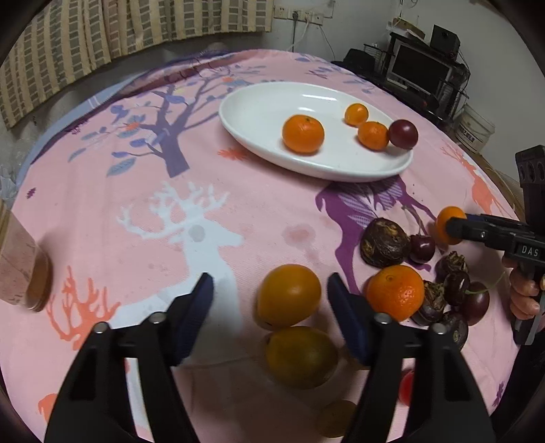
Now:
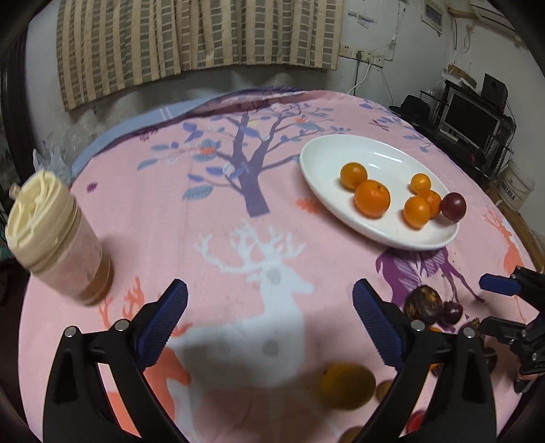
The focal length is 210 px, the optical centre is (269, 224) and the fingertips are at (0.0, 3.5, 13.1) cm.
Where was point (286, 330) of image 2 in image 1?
[216, 291]
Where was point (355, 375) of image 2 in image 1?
[310, 346]
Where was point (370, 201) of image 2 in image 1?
[299, 135]
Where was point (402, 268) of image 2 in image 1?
[350, 203]
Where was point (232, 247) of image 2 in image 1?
[152, 212]
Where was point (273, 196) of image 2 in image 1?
[194, 152]
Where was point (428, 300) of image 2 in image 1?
[388, 234]
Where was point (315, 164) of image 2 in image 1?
[238, 113]
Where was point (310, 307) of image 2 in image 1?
[240, 260]
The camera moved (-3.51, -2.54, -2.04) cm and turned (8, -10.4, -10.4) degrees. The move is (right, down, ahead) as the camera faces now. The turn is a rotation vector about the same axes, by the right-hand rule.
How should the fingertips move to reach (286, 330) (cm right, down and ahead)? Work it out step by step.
Match in image 1: (216, 291)
Lens distortion: too large to triangulate
Depth by eye ≈ 15.4 cm
Right of the camera ≈ 1.4 cm
Down from the camera ≈ 8.5 cm
From the fingertips = (right, down, depth) − fingertips = (1.4, 8.5, 15.4) − (0.0, 3.5, 13.1) = (1.4, 5.0, 2.3) cm
Between the fingers? no
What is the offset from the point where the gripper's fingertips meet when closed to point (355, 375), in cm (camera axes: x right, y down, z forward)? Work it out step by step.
Match in image 1: (310, 346)
Lens distortion: too large to triangulate
Depth by eye ≈ 10.4 cm
Right of the camera ≈ 5.7 cm
Down from the camera ≈ 10.0 cm
From the fingertips = (right, down, depth) − fingertips = (5.7, 10.0, 10.4) − (0.0, 3.5, 13.1) = (5.7, 6.5, -2.7) cm
Between the fingers? no
